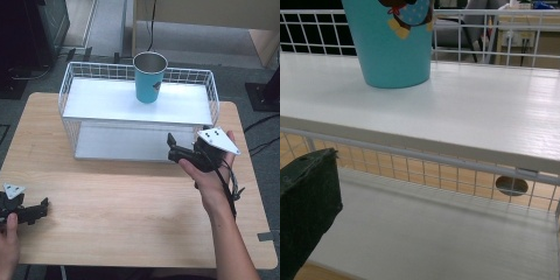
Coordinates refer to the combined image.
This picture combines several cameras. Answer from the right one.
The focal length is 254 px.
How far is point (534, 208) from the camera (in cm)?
34.5
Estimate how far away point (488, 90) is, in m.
0.208
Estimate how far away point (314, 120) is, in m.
0.171
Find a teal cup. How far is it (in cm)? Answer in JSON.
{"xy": [389, 40], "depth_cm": 18.7}
